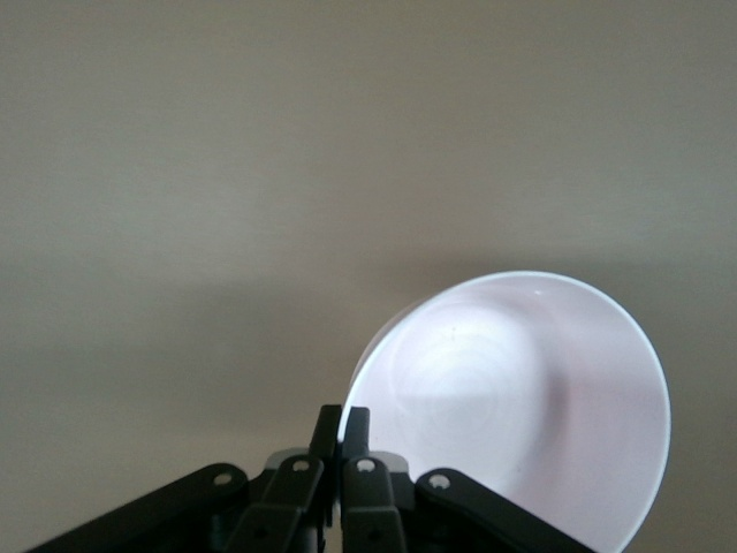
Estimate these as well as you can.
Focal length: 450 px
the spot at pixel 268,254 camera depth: 35.3 cm
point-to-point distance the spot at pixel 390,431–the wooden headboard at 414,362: not visible
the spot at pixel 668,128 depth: 36.0 cm
